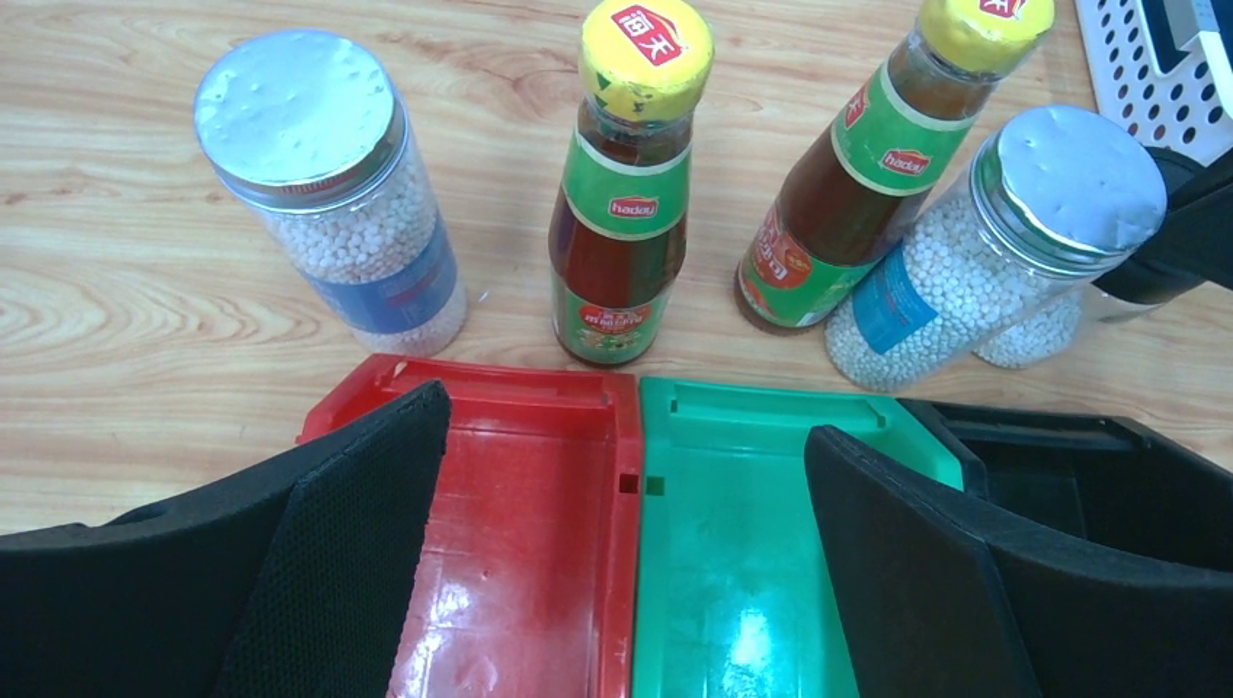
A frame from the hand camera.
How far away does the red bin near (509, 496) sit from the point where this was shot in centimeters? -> about 29.5 centimetres
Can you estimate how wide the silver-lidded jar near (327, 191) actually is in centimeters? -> about 5.9 centimetres
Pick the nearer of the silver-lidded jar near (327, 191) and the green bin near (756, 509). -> the silver-lidded jar
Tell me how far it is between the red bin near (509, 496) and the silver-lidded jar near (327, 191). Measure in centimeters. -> about 16.4 centimetres
